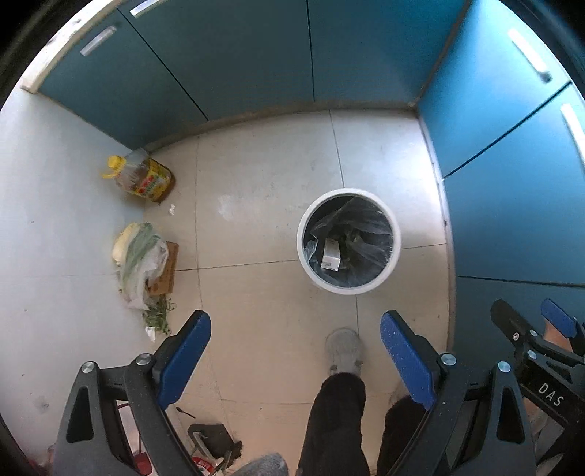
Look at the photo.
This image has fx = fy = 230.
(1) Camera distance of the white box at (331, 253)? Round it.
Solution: 59cm.
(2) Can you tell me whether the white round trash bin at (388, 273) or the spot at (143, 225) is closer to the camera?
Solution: The white round trash bin at (388, 273).
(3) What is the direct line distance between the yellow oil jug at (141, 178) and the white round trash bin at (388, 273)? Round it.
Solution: 86cm.
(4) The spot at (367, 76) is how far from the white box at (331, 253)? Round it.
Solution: 59cm.
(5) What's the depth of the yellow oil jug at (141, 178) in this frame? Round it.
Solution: 65cm.
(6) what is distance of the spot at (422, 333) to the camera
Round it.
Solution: 69cm.
